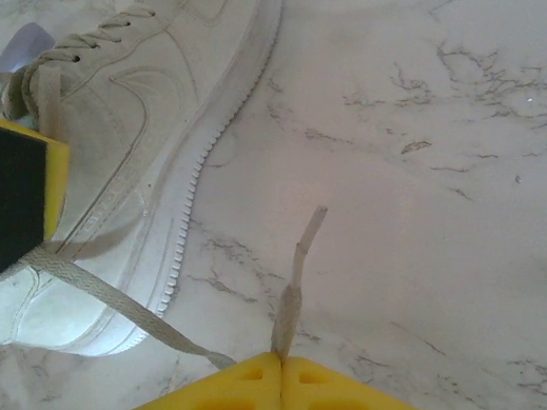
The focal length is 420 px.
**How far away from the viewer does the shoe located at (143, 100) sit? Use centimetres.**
20.1

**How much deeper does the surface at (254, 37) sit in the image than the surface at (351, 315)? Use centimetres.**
5.6

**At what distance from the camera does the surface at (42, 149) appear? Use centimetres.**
13.9

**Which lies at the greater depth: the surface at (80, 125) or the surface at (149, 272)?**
surface at (149, 272)

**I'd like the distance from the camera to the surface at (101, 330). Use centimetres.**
20.2

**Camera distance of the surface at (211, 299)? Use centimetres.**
22.4

